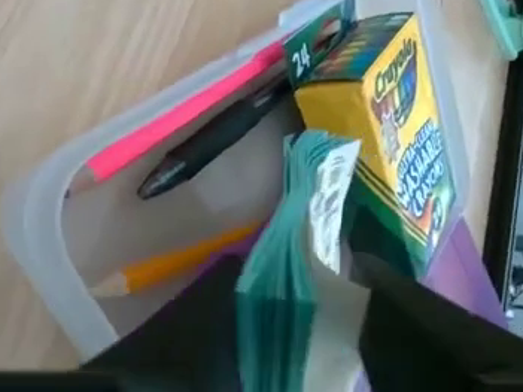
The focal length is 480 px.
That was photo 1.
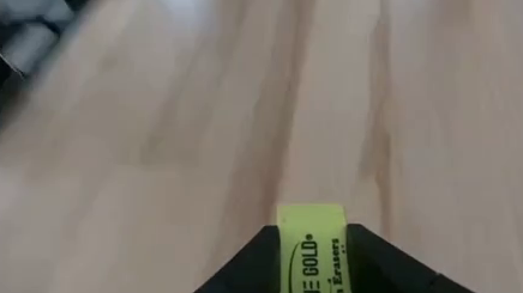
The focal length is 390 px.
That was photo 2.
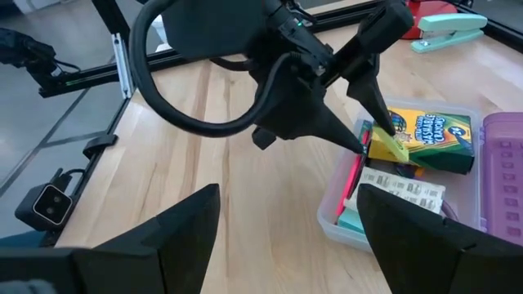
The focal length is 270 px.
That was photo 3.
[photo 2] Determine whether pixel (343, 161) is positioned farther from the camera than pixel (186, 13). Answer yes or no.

no

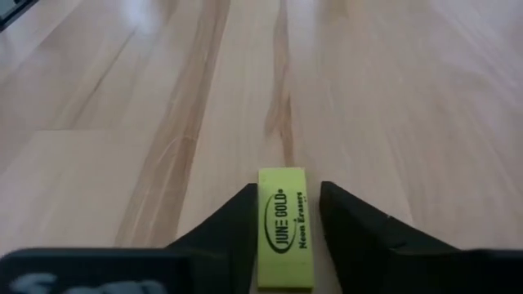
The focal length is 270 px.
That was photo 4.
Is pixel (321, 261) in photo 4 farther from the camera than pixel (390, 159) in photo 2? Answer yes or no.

no

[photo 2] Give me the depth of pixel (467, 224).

0.145m

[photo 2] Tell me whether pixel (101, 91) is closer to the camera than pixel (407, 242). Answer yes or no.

no

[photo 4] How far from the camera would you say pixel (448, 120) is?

0.106m

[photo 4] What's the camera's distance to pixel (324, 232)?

0.090m

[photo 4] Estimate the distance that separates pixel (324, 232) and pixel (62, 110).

0.122m

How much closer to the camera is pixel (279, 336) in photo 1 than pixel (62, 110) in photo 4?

0.025m

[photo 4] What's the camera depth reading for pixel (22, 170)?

0.101m

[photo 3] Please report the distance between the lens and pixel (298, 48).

0.218m

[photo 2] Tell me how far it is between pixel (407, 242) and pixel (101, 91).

0.199m

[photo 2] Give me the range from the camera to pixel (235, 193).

0.176m

